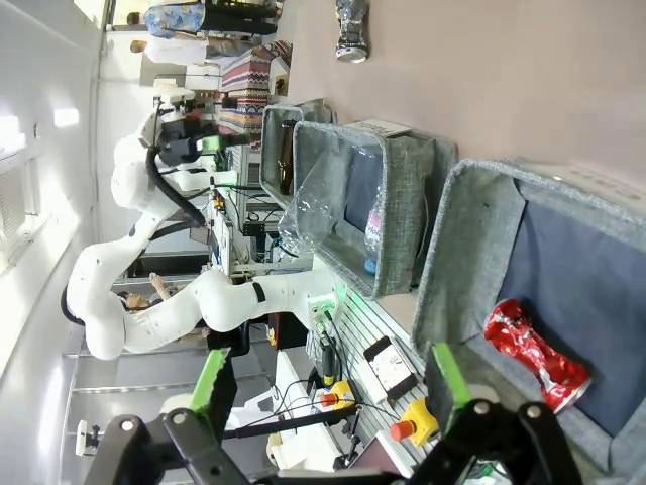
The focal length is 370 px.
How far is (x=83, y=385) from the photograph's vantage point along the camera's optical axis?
2.899 meters

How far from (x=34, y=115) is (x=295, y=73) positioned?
283.7 cm

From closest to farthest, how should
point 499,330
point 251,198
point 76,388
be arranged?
point 499,330 → point 251,198 → point 76,388

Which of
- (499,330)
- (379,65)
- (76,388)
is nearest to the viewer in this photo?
(499,330)

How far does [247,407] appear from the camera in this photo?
118.3cm

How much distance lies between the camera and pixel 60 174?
118.99 inches

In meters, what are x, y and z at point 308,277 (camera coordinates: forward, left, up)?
(1.040, 0.043, -0.080)

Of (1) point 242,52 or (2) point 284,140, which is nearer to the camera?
(2) point 284,140

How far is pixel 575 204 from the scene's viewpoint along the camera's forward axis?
272 mm

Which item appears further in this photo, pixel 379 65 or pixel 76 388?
pixel 76 388

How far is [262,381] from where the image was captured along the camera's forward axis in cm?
390.6

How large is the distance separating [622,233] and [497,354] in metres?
0.196

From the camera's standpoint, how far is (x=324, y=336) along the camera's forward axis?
1058mm

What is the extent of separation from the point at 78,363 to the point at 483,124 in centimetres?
411.3

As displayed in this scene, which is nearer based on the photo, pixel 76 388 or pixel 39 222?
pixel 39 222

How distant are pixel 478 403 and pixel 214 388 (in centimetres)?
8.3

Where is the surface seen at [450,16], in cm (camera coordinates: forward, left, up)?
(40.0, -17.1, 31.2)

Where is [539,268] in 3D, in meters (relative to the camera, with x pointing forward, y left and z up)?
(0.319, -0.215, -0.019)

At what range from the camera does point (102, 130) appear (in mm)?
4154

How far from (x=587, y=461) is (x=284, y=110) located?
2.930 ft

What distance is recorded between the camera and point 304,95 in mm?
881

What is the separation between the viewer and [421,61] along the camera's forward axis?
0.469 metres

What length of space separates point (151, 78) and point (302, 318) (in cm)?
456.8
